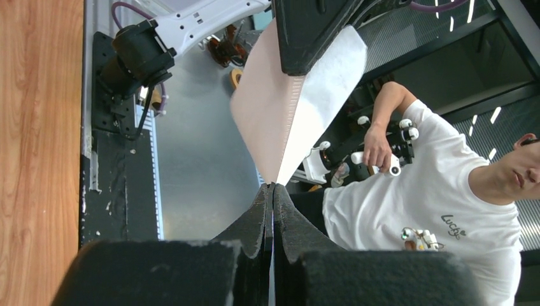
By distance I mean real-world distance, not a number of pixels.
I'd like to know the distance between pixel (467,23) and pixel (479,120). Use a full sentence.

The straight-line distance between pixel (467,23) and pixel (479,120) is 1.329 m.

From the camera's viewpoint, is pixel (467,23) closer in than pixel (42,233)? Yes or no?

No

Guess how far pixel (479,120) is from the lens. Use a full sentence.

From the viewpoint of this photo, pixel (479,120) is 3.513 m away.

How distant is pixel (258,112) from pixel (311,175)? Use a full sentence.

As the crow flies, pixel (311,175) to pixel (258,112) is 0.924 m.

